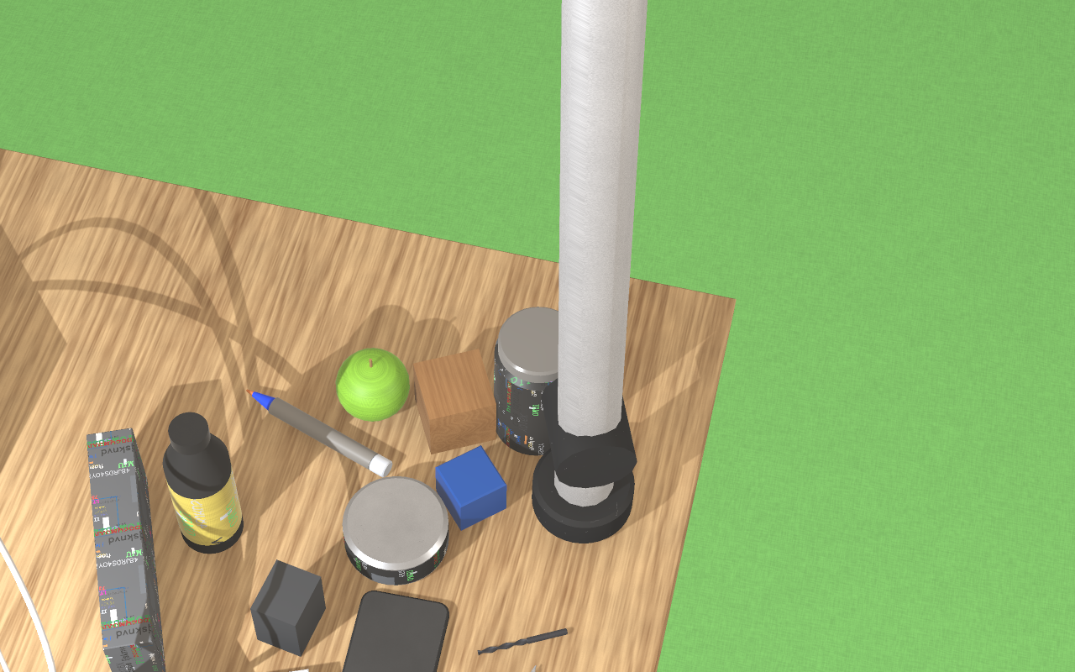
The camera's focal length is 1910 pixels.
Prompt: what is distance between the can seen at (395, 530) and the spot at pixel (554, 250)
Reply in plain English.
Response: Taking depth into account, the can seen at (395, 530) and the spot at pixel (554, 250) are 1.13 m apart.

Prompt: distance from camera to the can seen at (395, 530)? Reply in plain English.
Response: The can seen at (395, 530) is at a depth of 1.53 m.

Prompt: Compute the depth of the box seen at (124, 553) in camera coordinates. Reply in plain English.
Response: The distance from the camera to the box seen at (124, 553) is 1.45 m.

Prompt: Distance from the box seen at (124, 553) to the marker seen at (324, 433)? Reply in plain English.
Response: Going straight from the marker seen at (324, 433) to the box seen at (124, 553) covers 0.21 m.

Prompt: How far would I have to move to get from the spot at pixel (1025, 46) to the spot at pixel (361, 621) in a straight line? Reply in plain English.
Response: Going straight from the spot at pixel (1025, 46) to the spot at pixel (361, 621) covers 1.72 m.

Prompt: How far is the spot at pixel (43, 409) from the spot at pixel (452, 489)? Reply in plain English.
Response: As the crow flies, the spot at pixel (43, 409) to the spot at pixel (452, 489) is 0.36 m.

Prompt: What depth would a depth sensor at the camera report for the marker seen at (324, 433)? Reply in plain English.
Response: The marker seen at (324, 433) is at a depth of 1.60 m.

